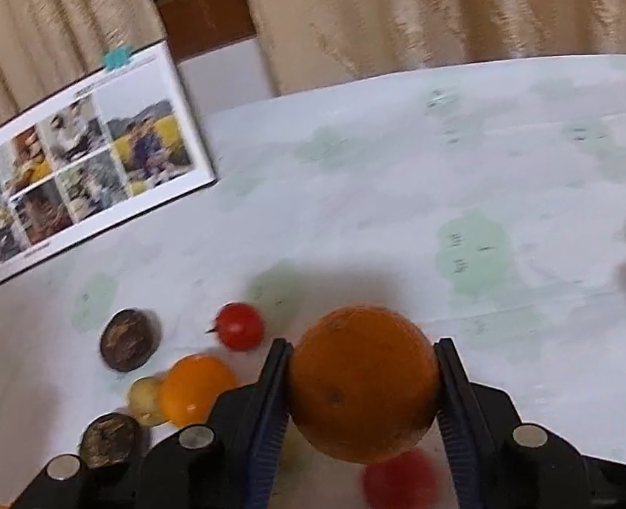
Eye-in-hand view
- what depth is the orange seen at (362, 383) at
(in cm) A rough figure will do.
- 10 cm
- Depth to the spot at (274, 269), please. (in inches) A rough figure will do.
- 11 in
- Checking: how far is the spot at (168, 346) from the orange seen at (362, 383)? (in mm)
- 194 mm
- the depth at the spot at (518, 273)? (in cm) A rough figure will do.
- 22 cm
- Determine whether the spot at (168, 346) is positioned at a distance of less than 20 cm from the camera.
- No
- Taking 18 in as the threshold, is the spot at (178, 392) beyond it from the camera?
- No
